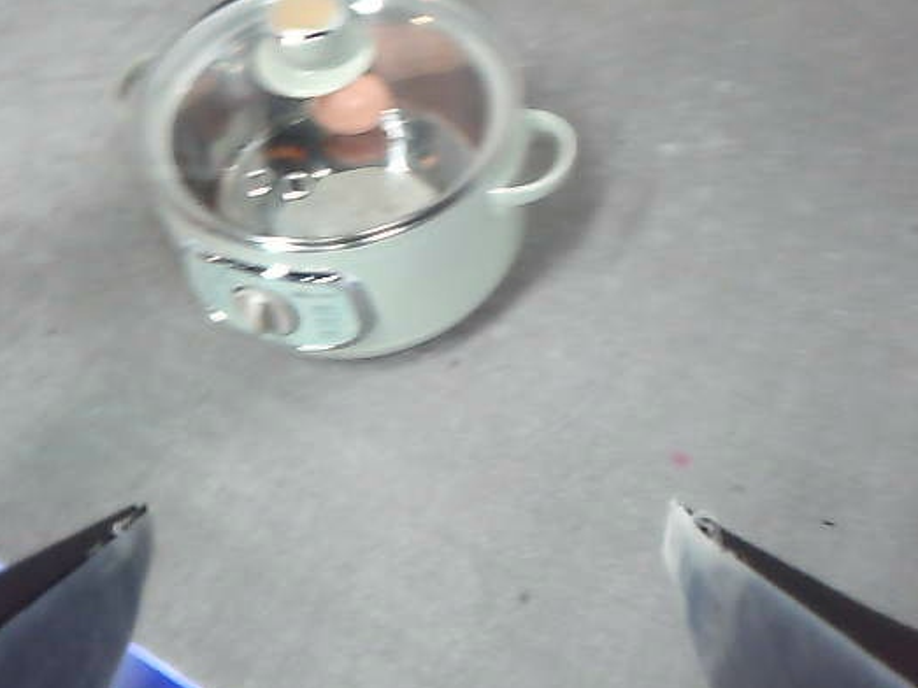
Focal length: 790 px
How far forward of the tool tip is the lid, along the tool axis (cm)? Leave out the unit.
37.0
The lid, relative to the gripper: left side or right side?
left
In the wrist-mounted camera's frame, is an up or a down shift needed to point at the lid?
up
